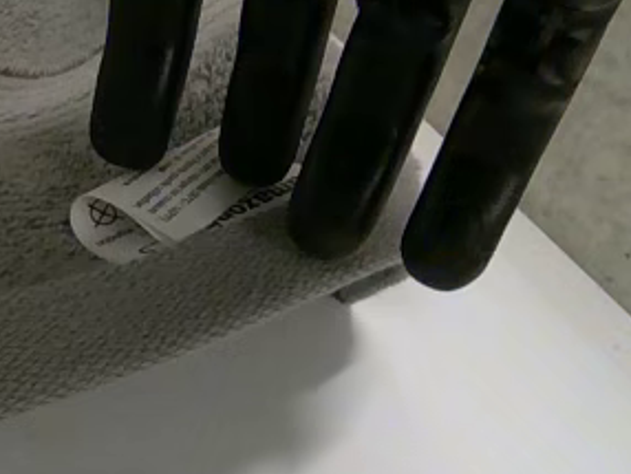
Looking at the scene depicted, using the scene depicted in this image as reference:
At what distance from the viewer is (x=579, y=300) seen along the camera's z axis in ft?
1.66

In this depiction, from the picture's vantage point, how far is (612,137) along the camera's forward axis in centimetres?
56.5

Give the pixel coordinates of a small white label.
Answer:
(173, 203)

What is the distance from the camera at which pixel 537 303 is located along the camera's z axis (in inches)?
17.90

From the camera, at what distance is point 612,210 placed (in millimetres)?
567
